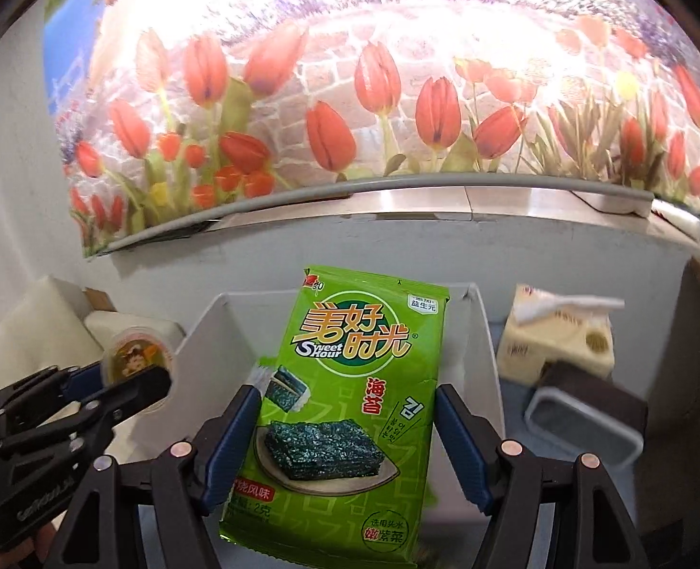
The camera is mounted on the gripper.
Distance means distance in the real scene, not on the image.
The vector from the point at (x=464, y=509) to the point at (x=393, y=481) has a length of 7.1 inches.
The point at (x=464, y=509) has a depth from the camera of 7.4 inches.
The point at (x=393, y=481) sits 3.5 inches from the camera.
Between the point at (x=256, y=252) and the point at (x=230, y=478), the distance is 19.5 inches.
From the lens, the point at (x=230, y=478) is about 2.8 inches away.
